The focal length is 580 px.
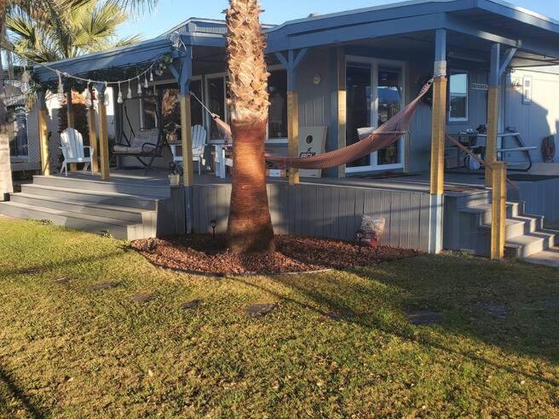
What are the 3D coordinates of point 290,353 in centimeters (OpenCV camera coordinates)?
(7, 96, 392)

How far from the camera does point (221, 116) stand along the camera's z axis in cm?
1155

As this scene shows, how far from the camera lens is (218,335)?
427 cm

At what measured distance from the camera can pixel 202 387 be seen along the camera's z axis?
3.43m

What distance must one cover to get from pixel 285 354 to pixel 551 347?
1.79m

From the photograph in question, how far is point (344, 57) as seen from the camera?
911cm

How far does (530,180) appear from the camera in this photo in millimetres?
8768

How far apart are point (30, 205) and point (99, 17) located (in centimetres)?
718

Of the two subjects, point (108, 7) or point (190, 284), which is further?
point (108, 7)

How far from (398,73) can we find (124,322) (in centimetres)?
754

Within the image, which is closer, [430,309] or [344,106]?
[430,309]

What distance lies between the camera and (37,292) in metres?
5.45

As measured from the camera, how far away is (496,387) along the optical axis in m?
3.40

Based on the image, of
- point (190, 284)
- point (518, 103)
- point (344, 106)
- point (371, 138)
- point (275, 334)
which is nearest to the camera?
point (275, 334)

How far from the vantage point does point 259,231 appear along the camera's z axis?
21.8 feet

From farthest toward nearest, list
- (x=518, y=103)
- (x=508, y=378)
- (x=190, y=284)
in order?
(x=518, y=103) > (x=190, y=284) > (x=508, y=378)

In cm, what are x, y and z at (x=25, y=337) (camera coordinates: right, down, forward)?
(-190, 96, 428)

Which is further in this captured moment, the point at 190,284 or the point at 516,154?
the point at 516,154

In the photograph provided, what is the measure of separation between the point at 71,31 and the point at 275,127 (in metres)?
7.04

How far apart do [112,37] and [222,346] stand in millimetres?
14457

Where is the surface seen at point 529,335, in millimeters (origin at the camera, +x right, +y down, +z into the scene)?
(1772, 892, 4242)

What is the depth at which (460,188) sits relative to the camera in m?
7.62

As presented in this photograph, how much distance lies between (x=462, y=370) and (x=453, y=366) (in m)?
0.07
